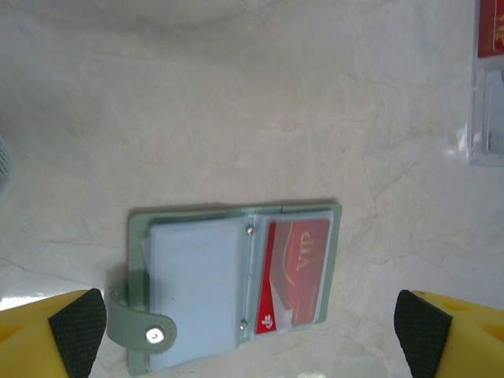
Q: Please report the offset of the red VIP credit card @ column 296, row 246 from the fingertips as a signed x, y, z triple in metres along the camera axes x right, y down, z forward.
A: (0.035, 0.005, 0.130)
